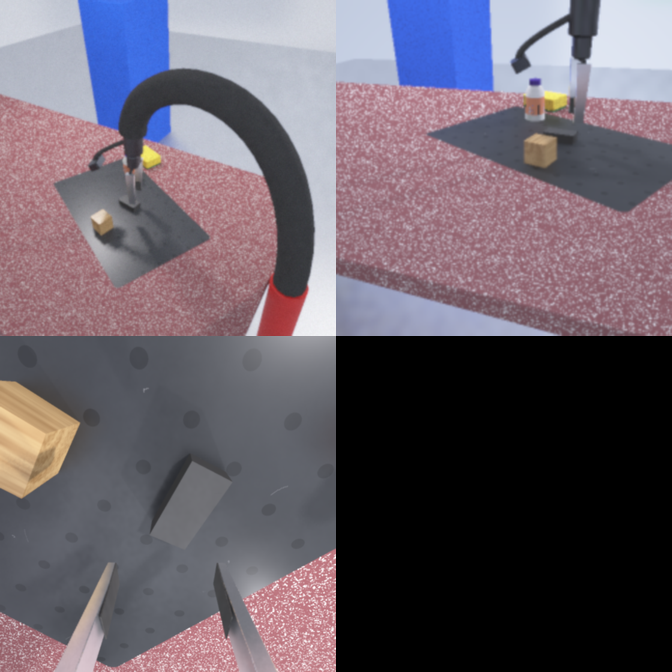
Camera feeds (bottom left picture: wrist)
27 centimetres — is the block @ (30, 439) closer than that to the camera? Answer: Yes
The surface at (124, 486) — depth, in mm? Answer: Around 169 millimetres
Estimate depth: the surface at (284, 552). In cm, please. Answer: Around 19.6 centimetres
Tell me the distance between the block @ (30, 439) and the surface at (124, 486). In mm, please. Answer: Around 72 millimetres
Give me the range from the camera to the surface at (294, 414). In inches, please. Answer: Around 5.6 inches
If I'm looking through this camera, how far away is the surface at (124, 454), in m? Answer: Around 0.157 metres
